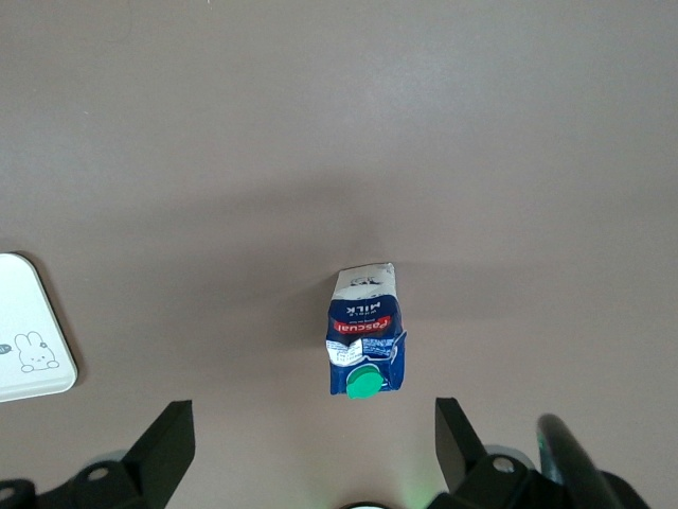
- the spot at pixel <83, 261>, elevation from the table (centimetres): 0.0
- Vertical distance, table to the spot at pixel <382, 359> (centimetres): 19.9
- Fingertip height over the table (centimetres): 38.3
